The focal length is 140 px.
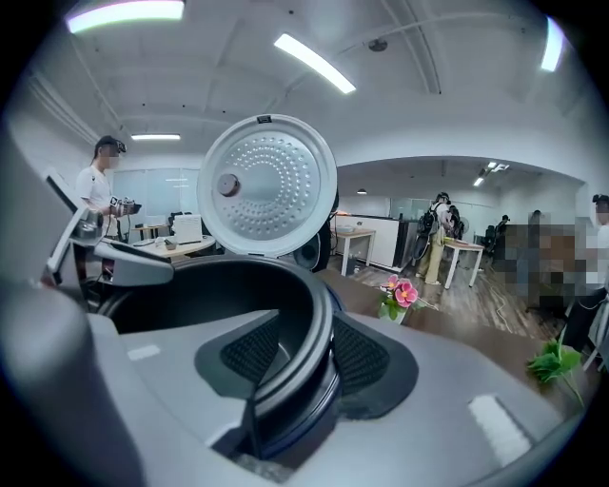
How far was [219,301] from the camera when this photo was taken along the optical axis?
0.509ft

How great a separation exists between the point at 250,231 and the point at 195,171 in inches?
219.27

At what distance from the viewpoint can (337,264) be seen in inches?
109.86

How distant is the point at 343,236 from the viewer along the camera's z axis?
6.781ft

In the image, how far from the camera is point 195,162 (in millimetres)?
3672

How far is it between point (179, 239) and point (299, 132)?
1.487 meters

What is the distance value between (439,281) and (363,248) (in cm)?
154.1

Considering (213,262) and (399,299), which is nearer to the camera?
(213,262)

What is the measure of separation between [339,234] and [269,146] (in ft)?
6.544

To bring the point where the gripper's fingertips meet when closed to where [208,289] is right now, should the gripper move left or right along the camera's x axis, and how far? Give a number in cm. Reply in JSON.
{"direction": "left", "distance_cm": 11.4}

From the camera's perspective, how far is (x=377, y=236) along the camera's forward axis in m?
2.592

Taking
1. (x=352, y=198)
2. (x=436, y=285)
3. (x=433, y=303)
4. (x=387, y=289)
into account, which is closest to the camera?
(x=387, y=289)

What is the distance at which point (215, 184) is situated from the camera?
0.243m

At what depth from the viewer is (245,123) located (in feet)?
0.690

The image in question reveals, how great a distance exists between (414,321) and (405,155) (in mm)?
2747

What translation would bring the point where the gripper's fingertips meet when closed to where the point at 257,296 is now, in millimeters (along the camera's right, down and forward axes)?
(-52, 12, 52)

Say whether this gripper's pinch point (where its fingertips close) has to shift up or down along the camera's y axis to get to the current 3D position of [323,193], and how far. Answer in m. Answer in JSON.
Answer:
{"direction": "up", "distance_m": 0.132}

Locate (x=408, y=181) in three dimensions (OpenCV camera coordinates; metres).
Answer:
(4.219, -2.520, 5.031)

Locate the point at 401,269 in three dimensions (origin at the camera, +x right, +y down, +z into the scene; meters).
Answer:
(1.724, 0.522, 2.361)

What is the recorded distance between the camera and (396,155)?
210.6cm

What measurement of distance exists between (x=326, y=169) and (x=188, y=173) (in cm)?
564.7

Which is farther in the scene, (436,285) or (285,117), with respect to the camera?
(436,285)

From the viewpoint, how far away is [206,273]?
152mm

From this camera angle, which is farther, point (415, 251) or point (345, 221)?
point (345, 221)

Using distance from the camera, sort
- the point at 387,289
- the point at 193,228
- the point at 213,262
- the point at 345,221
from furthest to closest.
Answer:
1. the point at 345,221
2. the point at 193,228
3. the point at 387,289
4. the point at 213,262

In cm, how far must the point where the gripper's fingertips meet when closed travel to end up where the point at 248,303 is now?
8.9

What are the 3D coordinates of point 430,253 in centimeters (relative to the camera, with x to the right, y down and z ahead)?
(205.1, 20.2, 196.9)
